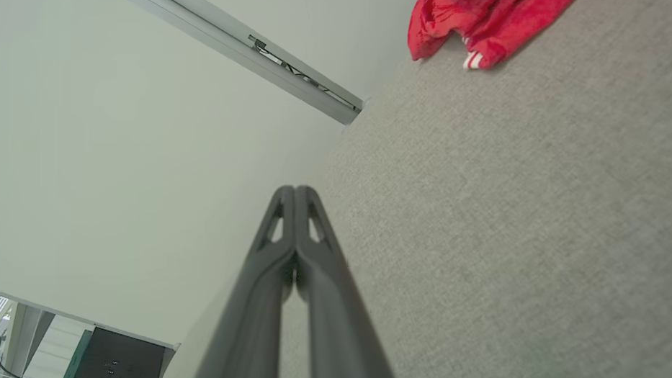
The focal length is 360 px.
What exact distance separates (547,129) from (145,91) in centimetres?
69.2

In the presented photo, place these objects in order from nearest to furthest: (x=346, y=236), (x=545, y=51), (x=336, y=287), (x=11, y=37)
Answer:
(x=336, y=287)
(x=545, y=51)
(x=346, y=236)
(x=11, y=37)

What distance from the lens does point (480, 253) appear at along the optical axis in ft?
0.644

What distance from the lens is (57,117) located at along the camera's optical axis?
2.175ft

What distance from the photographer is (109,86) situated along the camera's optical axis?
25.31 inches

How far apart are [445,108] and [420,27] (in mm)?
94

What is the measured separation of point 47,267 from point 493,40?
1.173 metres

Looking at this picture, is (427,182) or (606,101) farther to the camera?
(427,182)

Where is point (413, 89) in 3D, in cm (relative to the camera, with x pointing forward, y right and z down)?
(33.6, 7.2, -9.3)

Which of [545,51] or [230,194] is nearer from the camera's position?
[545,51]

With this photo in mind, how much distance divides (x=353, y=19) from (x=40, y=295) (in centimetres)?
116.5

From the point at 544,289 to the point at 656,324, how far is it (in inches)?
1.55

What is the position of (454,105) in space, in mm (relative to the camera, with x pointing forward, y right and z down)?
(270, 87, -62)

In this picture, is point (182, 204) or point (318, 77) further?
point (182, 204)

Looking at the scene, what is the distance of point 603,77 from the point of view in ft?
0.603

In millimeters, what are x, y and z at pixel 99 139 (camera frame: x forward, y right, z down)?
(705, -509, -107)

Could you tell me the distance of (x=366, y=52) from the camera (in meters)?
0.673

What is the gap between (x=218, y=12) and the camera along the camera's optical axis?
597 mm

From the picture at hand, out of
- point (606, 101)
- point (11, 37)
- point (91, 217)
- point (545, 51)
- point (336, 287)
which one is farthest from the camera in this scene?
point (91, 217)

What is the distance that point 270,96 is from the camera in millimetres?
698

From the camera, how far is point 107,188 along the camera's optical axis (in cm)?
77.8

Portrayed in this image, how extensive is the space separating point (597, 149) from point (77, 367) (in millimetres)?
2295

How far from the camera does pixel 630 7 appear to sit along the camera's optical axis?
18.8 centimetres
